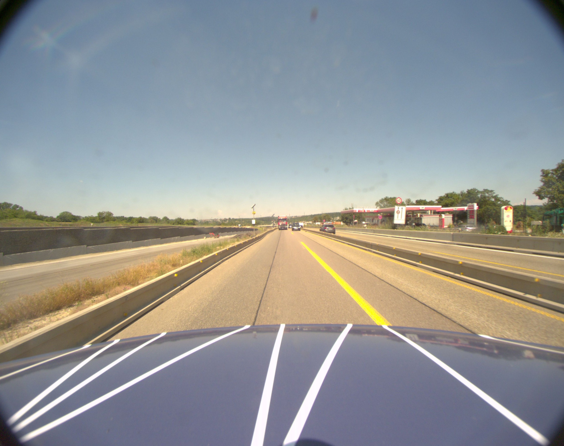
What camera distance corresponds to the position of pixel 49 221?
76859 mm

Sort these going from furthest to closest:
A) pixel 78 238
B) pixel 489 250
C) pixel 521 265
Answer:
pixel 78 238 > pixel 489 250 > pixel 521 265

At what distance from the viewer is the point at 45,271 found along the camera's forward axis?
1965cm

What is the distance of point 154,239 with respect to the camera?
51.7 meters

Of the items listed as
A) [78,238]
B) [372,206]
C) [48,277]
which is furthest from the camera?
[372,206]

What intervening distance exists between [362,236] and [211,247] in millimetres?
17419

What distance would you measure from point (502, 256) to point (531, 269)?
3.02 meters

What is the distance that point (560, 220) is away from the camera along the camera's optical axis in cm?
2916

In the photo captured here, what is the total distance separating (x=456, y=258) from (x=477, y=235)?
16.5ft

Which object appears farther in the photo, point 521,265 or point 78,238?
point 78,238

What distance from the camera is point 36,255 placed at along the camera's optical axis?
27.5m

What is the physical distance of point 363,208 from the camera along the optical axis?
51742 millimetres

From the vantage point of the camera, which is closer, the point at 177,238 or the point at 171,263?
the point at 171,263

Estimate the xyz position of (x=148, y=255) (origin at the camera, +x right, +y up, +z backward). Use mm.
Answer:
(-19263, -4323, -28352)

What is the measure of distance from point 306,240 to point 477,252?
38.0 feet

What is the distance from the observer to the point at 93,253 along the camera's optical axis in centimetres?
3551

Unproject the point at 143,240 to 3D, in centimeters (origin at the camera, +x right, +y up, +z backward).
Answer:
(-3392, -361, -4814)

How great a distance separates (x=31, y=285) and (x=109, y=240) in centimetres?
3014

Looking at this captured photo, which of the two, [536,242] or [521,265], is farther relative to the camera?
[536,242]

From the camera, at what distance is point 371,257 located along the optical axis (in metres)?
9.05

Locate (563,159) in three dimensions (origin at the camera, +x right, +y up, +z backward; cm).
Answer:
(3275, 758, -2309)

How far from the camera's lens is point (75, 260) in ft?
89.8

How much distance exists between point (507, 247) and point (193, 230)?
7752cm
